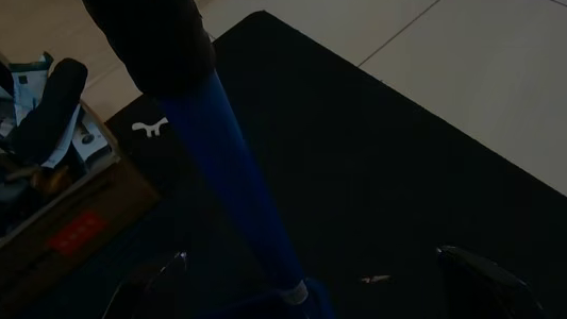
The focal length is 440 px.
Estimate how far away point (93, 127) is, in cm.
77.8
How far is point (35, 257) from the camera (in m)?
0.716
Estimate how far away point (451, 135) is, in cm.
80.8
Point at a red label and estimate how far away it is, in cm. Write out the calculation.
Position in the image: (88, 222)
Edge pixels: (56, 250), (98, 216)
Span in pixels = √((98 − 56)² + (250 − 216)²) = 54 px
Actual span ≈ 8.9 cm
Depth = focal length × actual span ÷ span in pixels = 440 × 8.9 ÷ 54 = 72.5 cm
